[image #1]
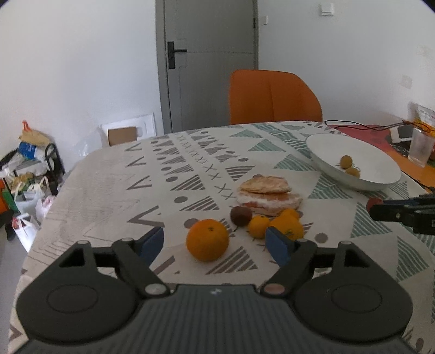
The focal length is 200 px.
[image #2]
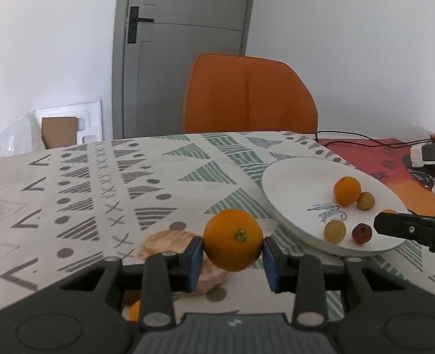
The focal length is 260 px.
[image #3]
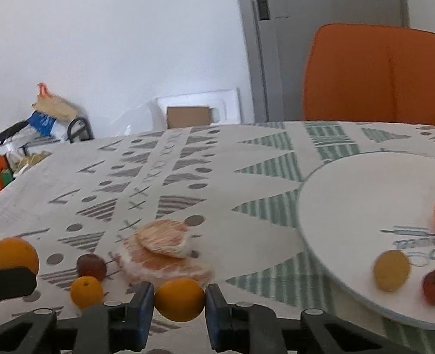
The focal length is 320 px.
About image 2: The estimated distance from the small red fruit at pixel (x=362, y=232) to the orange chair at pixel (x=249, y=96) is 65.8 centimetres.
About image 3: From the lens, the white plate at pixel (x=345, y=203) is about 25.2 centimetres away.
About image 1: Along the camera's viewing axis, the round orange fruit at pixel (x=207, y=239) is 17.5 centimetres out.
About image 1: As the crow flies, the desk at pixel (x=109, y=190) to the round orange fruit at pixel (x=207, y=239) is 20.6 centimetres.
